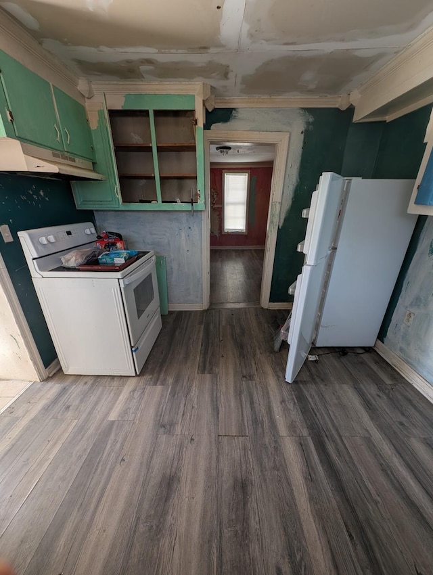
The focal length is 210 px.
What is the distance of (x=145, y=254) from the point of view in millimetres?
2045

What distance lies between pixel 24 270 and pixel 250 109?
99.9 inches

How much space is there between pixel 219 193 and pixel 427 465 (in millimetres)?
5852

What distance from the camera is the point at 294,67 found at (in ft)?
5.34

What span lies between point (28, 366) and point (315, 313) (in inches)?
97.7

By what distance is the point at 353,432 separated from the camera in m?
1.38

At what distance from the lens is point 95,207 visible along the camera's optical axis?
2162mm

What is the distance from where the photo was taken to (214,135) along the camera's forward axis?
7.34ft

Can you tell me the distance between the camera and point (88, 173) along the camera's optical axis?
1760 millimetres

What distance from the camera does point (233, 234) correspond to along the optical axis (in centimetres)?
614

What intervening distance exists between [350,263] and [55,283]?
7.78 ft

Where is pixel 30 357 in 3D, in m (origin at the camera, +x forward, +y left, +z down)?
(1.67, 1.48, 0.56)

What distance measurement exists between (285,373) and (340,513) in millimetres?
890

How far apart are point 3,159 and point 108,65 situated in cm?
112

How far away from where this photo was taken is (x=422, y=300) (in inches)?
67.1

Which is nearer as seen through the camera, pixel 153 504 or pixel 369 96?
pixel 153 504

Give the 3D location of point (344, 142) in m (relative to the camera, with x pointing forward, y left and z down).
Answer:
(2.26, -1.36, -1.55)

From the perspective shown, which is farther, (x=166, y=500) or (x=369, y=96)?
(x=369, y=96)

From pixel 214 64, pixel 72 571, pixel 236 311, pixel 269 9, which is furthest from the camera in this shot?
pixel 236 311

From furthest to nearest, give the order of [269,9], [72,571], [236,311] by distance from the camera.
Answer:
[236,311] → [269,9] → [72,571]

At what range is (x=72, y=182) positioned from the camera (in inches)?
81.5

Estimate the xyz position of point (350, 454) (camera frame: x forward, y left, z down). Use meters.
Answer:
(1.26, -0.80, 1.00)

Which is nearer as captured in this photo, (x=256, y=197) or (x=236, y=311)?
(x=236, y=311)
